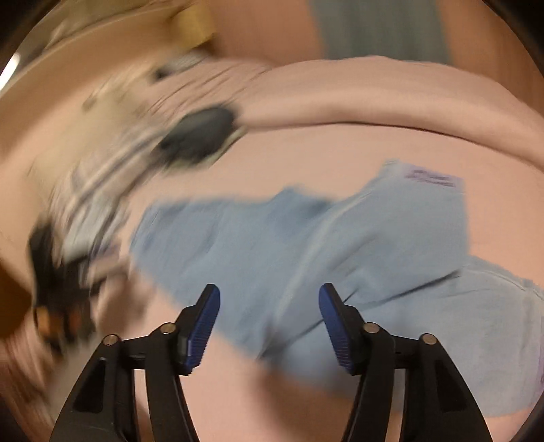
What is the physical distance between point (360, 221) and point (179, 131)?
60.3 cm

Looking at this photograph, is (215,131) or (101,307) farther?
(215,131)

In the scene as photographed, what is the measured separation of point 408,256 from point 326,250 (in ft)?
0.335

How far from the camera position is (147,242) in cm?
39.1

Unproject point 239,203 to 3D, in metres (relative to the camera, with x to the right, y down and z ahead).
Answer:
(-0.056, -0.048, 0.351)

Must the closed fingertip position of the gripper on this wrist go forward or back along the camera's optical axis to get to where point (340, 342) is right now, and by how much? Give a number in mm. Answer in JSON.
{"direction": "back", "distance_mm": 54}

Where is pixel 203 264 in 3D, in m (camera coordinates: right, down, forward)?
(-0.104, 0.049, 0.302)

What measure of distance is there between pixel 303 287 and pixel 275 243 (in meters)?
0.084

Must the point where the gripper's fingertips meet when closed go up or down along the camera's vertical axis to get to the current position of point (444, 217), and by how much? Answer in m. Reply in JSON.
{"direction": "up", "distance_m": 0.057}

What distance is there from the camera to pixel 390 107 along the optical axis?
0.390 m

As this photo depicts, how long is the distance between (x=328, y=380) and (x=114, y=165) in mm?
835

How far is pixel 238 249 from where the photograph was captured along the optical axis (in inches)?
11.88

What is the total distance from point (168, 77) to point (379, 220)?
1.334 metres

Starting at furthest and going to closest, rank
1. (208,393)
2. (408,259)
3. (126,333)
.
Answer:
(126,333) > (408,259) > (208,393)

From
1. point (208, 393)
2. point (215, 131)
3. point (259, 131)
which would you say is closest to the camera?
point (208, 393)

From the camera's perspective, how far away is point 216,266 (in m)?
0.293

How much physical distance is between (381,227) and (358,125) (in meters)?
0.375

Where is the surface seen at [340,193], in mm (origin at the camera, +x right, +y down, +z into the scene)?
(112, -63, 326)

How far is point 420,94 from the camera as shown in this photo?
1.284 feet

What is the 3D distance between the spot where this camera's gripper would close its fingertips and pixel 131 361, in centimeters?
9.3

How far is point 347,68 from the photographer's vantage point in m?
0.721

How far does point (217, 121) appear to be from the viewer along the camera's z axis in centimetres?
55.4

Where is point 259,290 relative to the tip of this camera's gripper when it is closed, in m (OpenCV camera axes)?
(-0.016, 0.034, 0.116)

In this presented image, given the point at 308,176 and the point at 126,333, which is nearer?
the point at 126,333

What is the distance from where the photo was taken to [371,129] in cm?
44.9

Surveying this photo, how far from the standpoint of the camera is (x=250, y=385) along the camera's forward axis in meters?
0.169

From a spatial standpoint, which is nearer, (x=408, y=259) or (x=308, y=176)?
(x=408, y=259)
